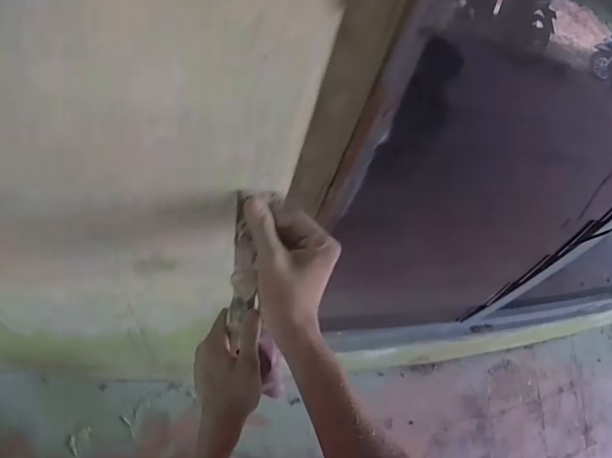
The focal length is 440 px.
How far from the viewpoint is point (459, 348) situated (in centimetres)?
132.1

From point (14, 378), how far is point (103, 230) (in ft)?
3.497

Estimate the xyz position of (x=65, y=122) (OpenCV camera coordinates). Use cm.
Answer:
(-16.8, -7.8, 27.1)

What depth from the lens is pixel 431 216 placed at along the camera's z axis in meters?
1.932

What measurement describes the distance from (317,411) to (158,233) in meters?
0.247

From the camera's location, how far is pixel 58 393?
3.753 feet

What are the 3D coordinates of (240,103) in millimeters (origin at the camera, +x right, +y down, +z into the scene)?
(-44, -88, 295)

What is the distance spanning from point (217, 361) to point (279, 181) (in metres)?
0.185

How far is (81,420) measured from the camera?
1.149 m

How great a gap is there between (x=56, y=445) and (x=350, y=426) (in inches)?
46.25

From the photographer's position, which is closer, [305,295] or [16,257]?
[305,295]

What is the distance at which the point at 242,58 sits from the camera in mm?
260

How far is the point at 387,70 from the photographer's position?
0.321 metres

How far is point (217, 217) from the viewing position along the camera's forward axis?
1.407 ft

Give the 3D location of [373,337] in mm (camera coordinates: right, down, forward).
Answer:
(182, 279, 1111)

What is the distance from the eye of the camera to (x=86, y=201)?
36.7cm

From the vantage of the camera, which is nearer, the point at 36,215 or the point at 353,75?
the point at 353,75

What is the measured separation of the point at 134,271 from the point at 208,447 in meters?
0.250

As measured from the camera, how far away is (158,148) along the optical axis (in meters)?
0.324

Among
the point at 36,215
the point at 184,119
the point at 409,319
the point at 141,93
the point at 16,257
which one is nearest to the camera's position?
the point at 141,93

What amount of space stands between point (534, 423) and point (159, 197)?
5.970 feet

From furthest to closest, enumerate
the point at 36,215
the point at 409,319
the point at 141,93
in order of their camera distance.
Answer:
the point at 409,319 > the point at 36,215 > the point at 141,93
